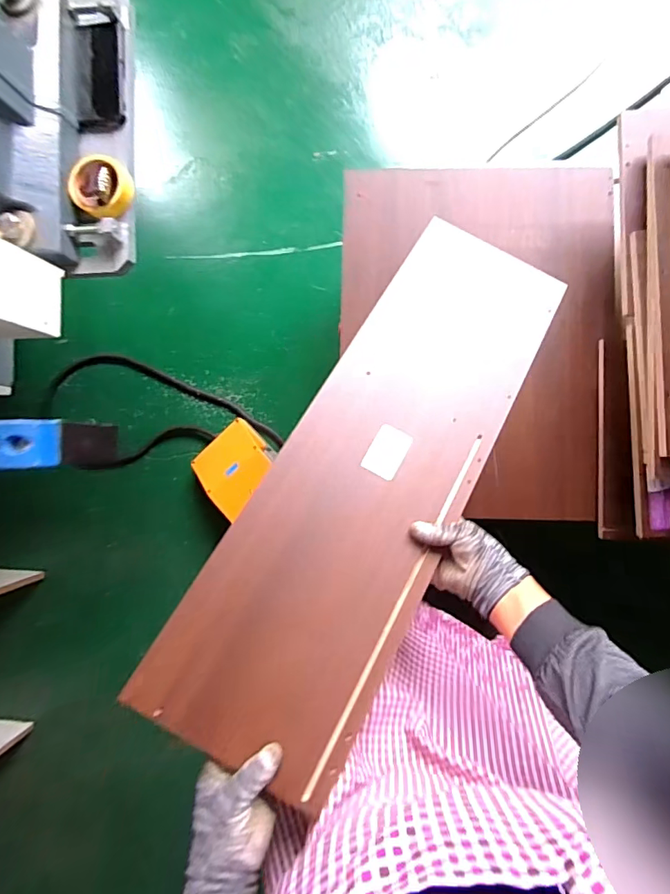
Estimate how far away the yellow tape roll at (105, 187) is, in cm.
76.5
